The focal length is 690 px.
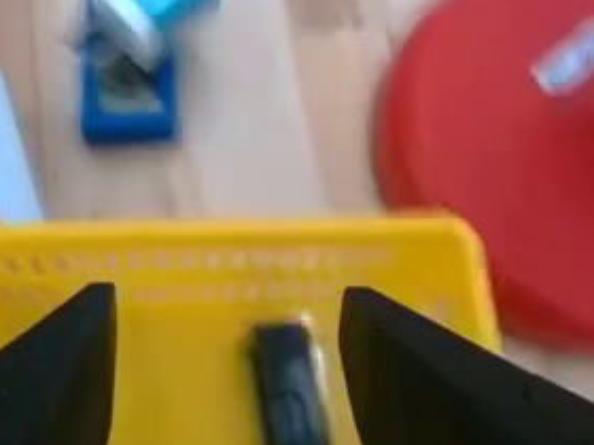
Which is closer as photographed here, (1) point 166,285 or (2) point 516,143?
(1) point 166,285

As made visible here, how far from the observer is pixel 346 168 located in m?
0.256

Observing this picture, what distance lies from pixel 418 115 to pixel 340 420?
0.337 feet

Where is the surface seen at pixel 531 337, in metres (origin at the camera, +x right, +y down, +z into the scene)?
(0.073, 0.037, 0.240)

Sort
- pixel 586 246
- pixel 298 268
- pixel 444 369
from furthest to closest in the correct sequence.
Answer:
1. pixel 586 246
2. pixel 298 268
3. pixel 444 369

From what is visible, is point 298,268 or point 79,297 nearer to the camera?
point 79,297

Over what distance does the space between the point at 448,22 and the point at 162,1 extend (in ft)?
0.334

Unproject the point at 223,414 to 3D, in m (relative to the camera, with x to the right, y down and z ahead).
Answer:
(-0.024, 0.060, 0.219)

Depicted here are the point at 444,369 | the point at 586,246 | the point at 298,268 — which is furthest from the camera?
the point at 586,246

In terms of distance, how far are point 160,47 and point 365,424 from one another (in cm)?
16.3

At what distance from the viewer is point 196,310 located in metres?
0.224

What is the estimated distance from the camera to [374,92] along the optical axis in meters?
0.268

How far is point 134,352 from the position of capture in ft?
0.717

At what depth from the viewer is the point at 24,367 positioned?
0.072 metres

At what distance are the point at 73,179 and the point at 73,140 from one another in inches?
0.59

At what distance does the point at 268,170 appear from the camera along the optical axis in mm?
251

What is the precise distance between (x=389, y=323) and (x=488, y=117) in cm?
16.4

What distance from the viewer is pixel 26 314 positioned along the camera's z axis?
0.212m

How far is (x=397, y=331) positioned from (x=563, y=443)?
0.093ft

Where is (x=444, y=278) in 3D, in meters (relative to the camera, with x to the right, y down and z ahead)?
(0.038, 0.015, 0.196)

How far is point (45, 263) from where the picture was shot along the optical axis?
18.4 cm

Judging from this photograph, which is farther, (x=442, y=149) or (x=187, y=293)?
(x=442, y=149)

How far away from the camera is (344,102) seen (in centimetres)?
26.5
